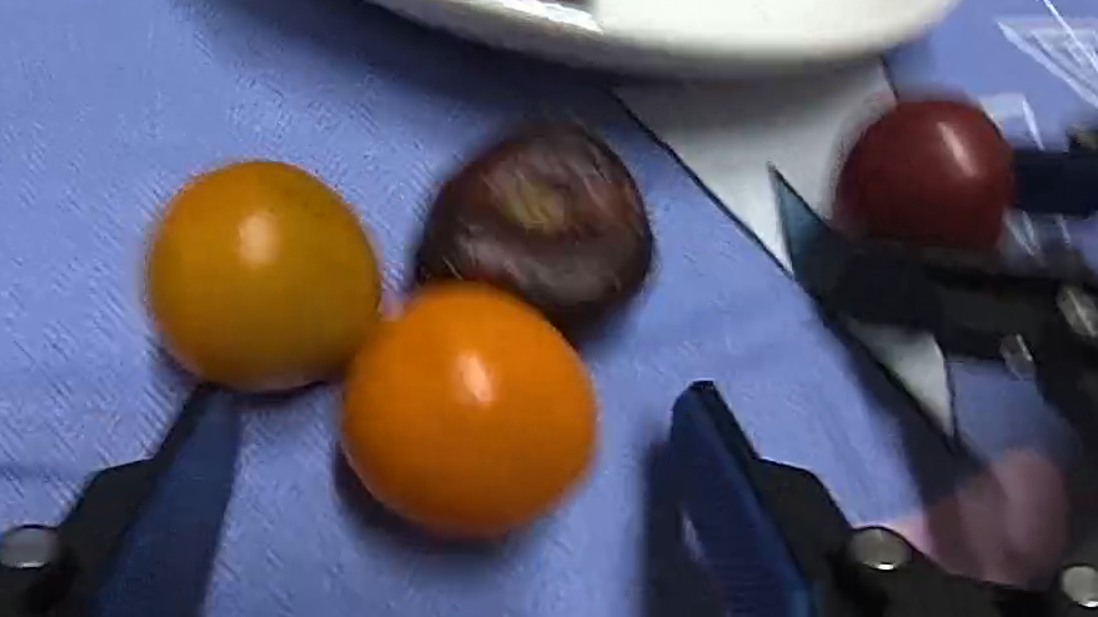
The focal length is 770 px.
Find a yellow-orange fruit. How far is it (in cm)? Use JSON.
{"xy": [264, 272], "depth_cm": 10.2}
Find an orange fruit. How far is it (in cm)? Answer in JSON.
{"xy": [466, 407], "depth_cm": 9.7}
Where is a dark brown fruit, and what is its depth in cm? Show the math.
Pixel: (537, 225)
Edges: (440, 184), (652, 257)
Span in pixels = sqrt((652 - 440)^2 + (257 - 184)^2) = 224 px
Real span: about 3.8 cm
Distance = focal length * real span / span in pixels = 770 * 3.8 / 224 = 13.1 cm
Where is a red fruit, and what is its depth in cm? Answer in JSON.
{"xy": [926, 171], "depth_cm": 12.0}
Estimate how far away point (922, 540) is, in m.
0.116
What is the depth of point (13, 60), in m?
0.162
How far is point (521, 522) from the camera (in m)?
0.102
